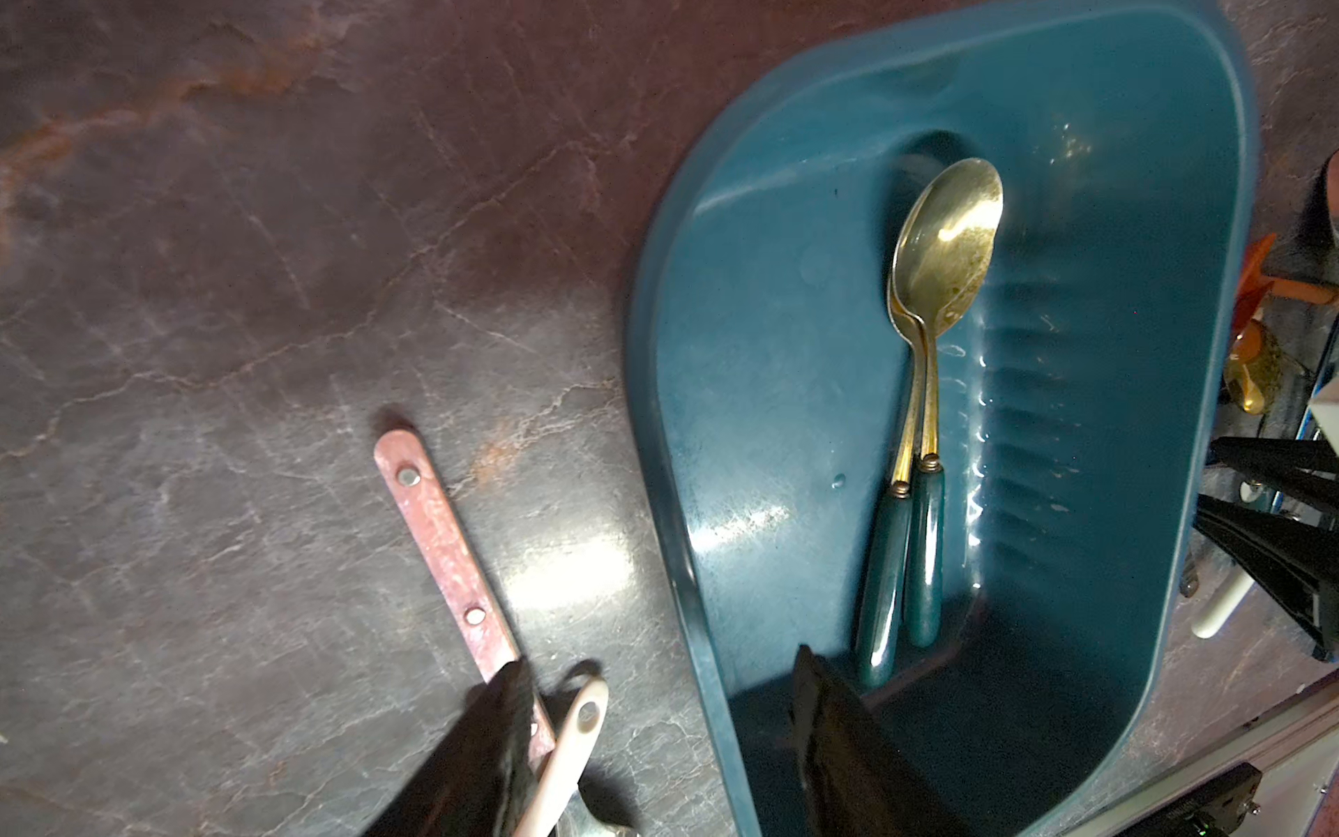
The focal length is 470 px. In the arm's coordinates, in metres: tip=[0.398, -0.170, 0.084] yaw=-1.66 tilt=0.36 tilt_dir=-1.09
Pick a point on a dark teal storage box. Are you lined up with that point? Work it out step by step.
Dark teal storage box: at (761, 364)
Going straight down, the gripper lands at: (601, 518)
Error right in the picture ≈ 0.057 m
Error up in the picture ≈ 0.046 m
Picture right, in the arm's axes = (cos(yaw), sin(yaw)) = (cos(-1.66), sin(-1.66)) = (-0.089, -0.996)
Picture up, in the arm's axes = (-sin(yaw), cos(yaw)) = (0.996, -0.089)
Move = error right · picture right + error up · picture up = 0.057 · (-0.089, -0.996) + 0.046 · (0.996, -0.089) = (0.041, -0.061) m
New position = tip + move = (0.398, -0.170) + (0.041, -0.061) = (0.439, -0.231) m
Length of the move = √(0.041² + (-0.061)²) = 0.073 m
Lined up (within 0.02 m)? 0.073 ≥ 0.02, so no
